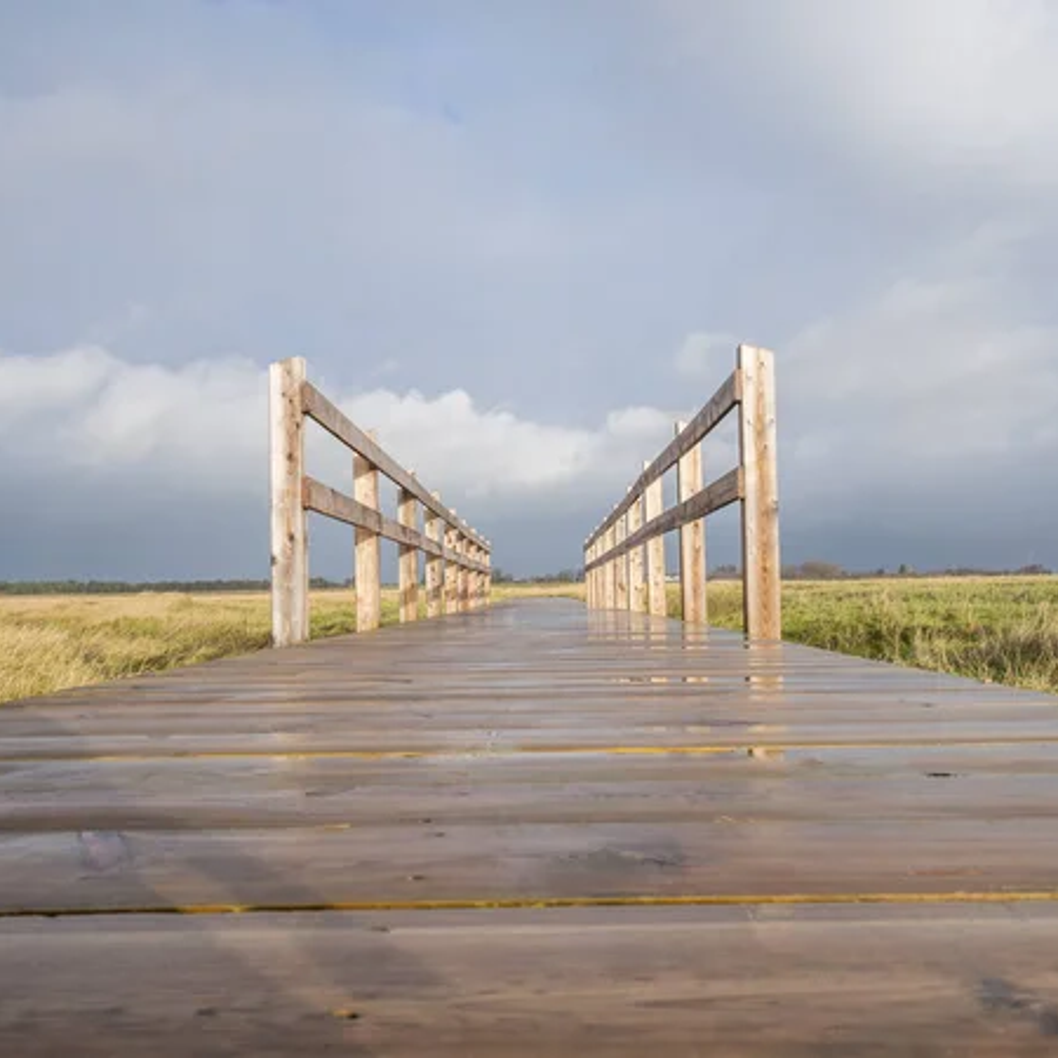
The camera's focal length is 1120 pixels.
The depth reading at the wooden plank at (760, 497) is 4.22m.
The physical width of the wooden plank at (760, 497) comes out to 0.12m.
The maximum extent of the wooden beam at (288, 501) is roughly 1.06m.
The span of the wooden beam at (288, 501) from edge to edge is 0.11m.
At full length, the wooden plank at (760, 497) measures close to 1.10m.
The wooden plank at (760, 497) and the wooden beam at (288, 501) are 1.77m apart.
